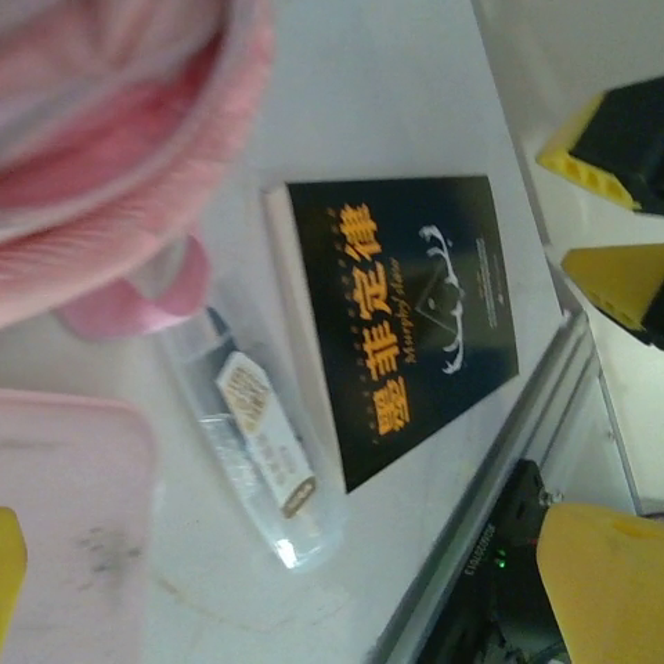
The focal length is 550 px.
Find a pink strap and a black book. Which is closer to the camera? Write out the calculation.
Pink strap: pixel (112, 311), depth: about 18.6 cm
Black book: pixel (392, 263), depth: about 29.2 cm
Depths: 18.6 < 29.2
Answer: pink strap
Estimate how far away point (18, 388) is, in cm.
17.0
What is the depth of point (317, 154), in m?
0.28
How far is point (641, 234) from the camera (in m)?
0.49
